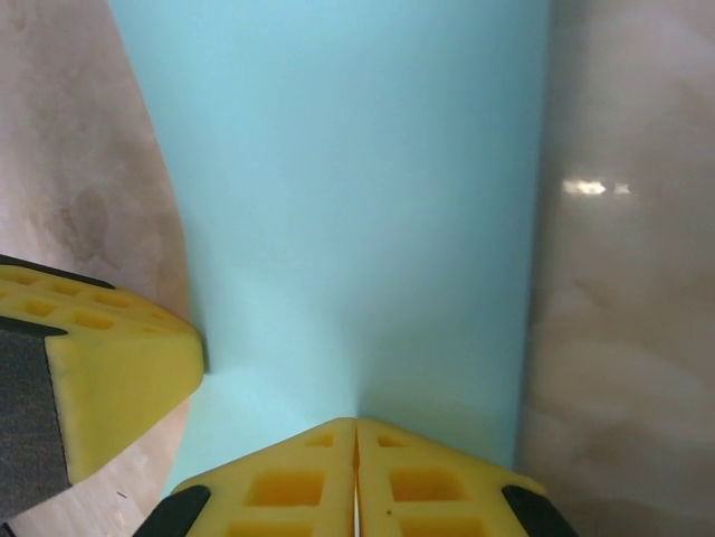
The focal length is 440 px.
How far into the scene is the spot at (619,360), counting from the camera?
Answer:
Its depth is about 60 millimetres.
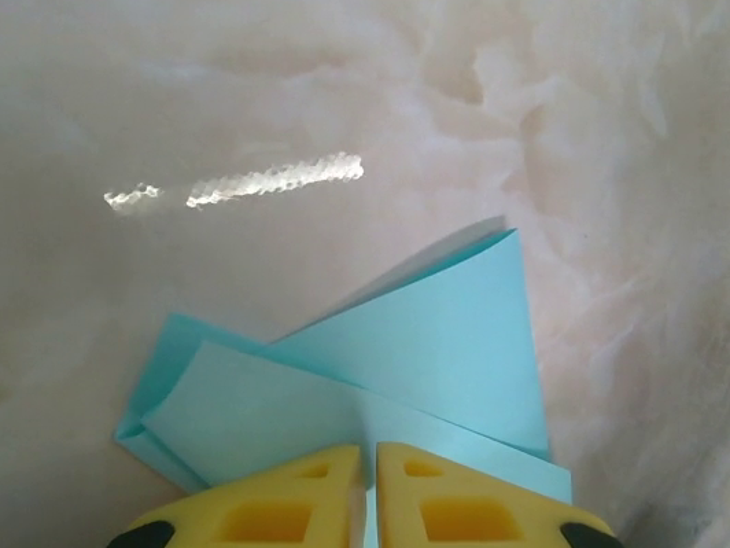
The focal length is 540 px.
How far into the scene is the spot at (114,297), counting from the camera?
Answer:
Its depth is about 68 millimetres.
